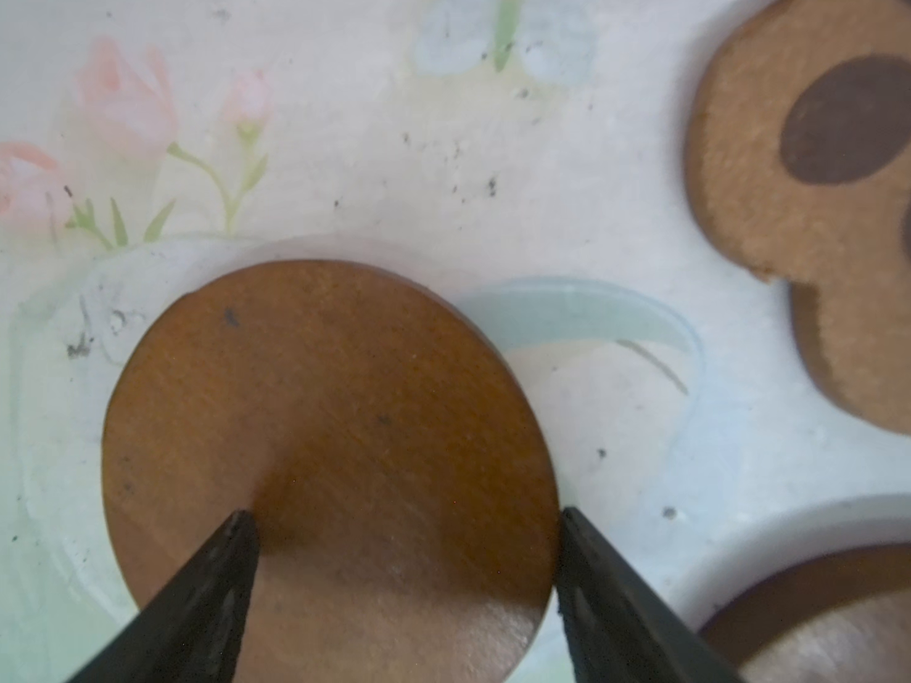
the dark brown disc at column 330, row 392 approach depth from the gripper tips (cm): 1.2
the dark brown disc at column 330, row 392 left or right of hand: left
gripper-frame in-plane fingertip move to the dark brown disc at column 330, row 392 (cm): left 1.6; up 3.0
